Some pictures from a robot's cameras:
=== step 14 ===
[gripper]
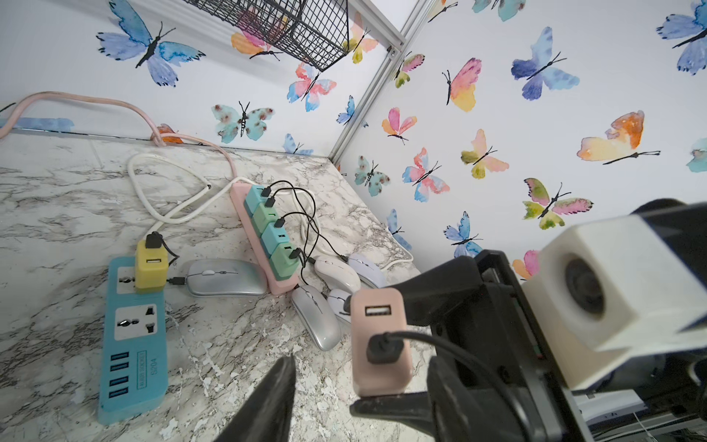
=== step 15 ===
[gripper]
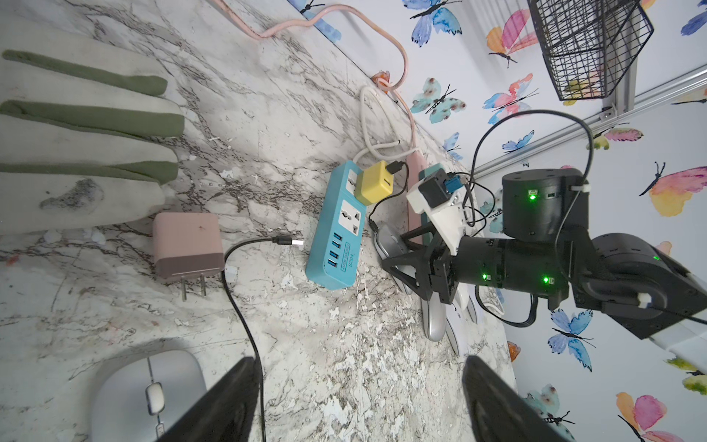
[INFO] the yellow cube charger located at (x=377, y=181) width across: 5.3 cm.
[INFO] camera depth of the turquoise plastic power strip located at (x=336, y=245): 28.5 cm.
